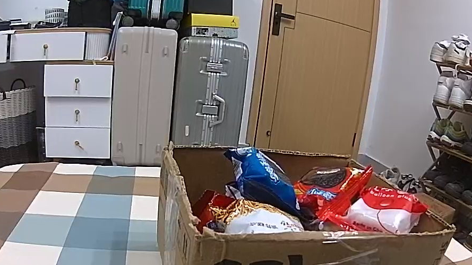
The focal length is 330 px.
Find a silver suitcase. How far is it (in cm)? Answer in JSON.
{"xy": [213, 91], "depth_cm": 157.3}
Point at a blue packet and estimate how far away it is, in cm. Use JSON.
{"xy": [260, 176], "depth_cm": 24.1}
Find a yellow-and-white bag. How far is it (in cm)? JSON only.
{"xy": [260, 219], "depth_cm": 20.7}
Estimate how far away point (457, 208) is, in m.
1.271
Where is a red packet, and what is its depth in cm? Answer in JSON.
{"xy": [332, 184], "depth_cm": 24.8}
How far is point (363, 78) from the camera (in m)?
2.274
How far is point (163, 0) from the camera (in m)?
1.432
